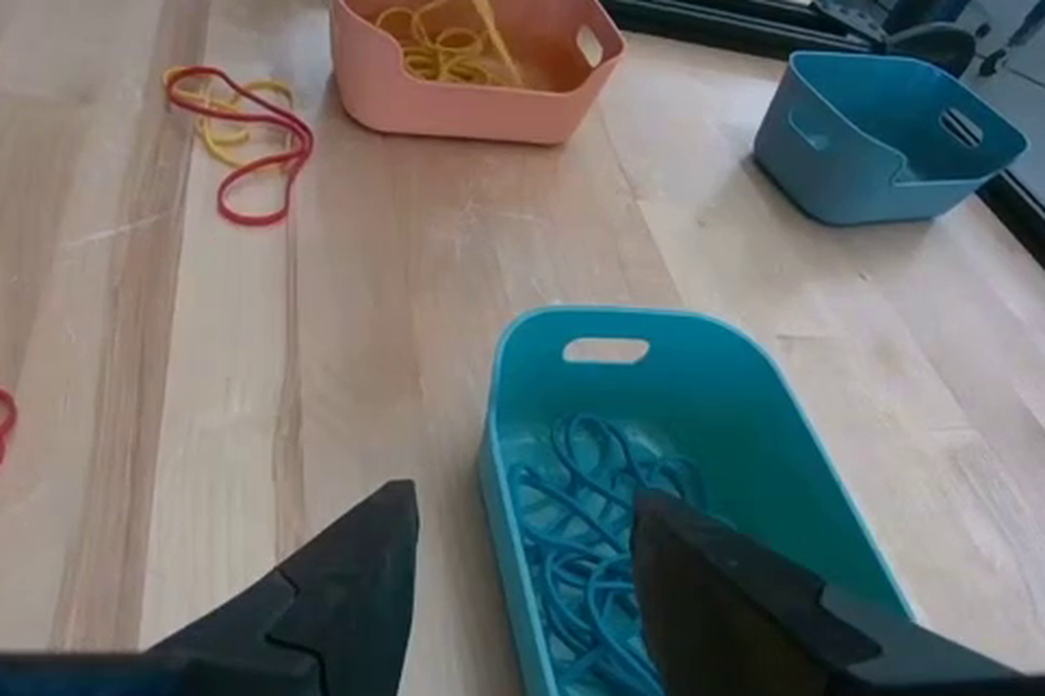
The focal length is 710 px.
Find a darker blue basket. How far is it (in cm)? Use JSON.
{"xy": [837, 137], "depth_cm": 39.1}
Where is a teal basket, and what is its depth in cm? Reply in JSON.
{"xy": [699, 400], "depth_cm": 26.4}
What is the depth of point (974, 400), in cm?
36.1
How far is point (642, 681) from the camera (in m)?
0.22
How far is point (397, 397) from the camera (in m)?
0.27
